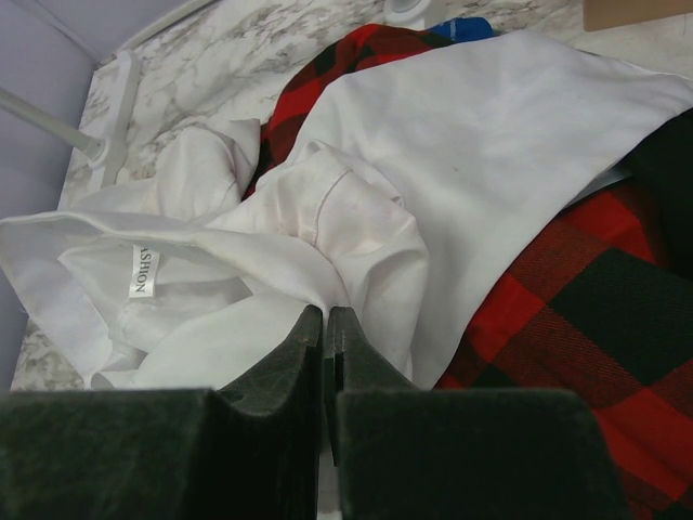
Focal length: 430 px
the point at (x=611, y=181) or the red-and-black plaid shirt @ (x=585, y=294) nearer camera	the red-and-black plaid shirt @ (x=585, y=294)
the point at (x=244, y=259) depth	164 mm
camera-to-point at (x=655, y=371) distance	124 mm
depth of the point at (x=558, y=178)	157 mm
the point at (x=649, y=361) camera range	125 mm
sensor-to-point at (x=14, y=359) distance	644 mm
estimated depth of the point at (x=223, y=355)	182 mm
